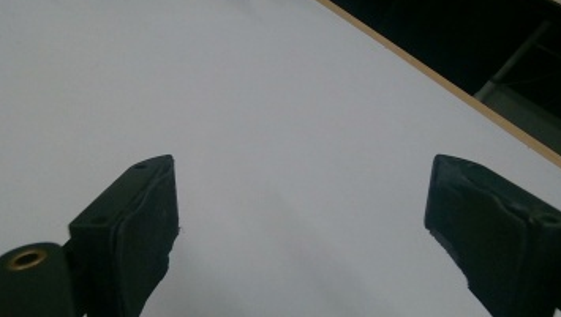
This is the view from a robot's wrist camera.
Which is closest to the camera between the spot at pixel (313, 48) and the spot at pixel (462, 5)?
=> The spot at pixel (313, 48)
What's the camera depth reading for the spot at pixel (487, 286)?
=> 7.7cm
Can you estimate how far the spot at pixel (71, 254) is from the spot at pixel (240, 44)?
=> 28.1cm
